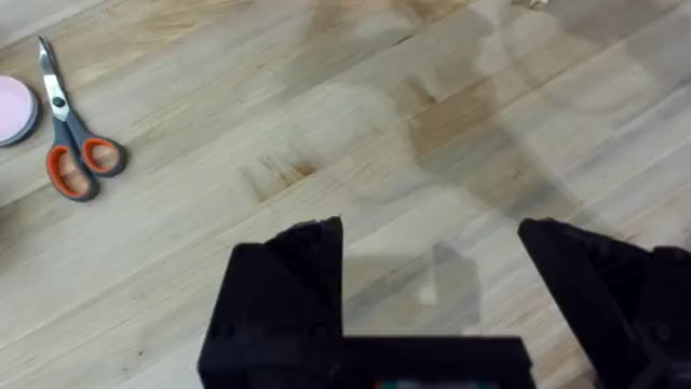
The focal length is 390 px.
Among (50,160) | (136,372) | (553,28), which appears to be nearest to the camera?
(136,372)

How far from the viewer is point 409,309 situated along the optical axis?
0.415m

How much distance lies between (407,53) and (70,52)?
40.1 cm

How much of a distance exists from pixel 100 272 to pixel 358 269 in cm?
27.2

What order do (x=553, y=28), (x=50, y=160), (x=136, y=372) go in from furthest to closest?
1. (x=553, y=28)
2. (x=50, y=160)
3. (x=136, y=372)

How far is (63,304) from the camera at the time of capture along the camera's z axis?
40.6cm

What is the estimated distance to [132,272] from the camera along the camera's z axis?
415mm

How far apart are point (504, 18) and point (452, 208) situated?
0.831 feet

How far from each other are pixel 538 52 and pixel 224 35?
15.13 inches

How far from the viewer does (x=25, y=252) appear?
0.416m

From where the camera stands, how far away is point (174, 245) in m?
0.422

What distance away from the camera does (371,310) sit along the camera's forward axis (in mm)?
414

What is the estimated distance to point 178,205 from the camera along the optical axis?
1.414ft

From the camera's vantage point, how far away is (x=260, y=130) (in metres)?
0.452

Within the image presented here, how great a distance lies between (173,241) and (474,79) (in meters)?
0.393

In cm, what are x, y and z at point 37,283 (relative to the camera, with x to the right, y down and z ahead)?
(-31.8, 8.9, 41.0)

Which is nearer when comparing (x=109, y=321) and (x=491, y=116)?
(x=109, y=321)

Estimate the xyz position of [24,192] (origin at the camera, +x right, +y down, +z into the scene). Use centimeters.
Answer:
(-34.7, -0.6, 42.9)

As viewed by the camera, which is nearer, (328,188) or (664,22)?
(328,188)

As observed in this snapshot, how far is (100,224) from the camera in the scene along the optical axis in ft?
1.392

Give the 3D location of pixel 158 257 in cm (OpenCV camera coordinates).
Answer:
(-19.6, 6.3, 41.9)

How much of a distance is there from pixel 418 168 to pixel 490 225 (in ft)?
0.334

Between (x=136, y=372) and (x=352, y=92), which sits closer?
(x=136, y=372)
